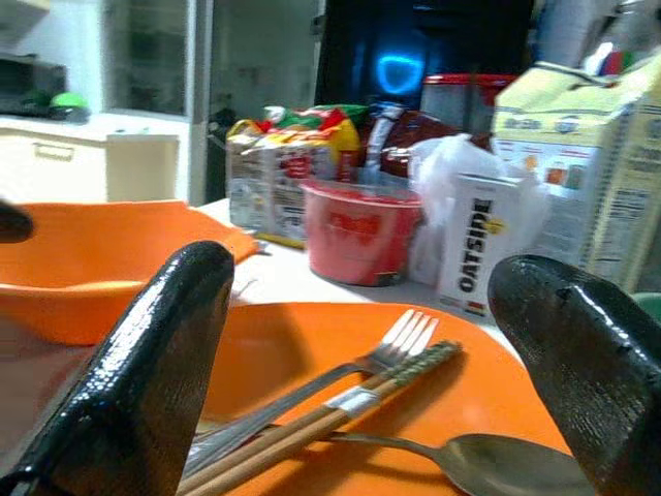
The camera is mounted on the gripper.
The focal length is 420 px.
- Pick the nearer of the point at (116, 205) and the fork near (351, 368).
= fork near (351, 368)
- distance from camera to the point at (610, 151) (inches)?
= 12.8
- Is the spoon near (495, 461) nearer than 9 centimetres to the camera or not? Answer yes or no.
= no
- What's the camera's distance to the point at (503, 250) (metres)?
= 0.329
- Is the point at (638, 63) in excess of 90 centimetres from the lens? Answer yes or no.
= no
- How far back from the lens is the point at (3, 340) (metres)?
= 0.233
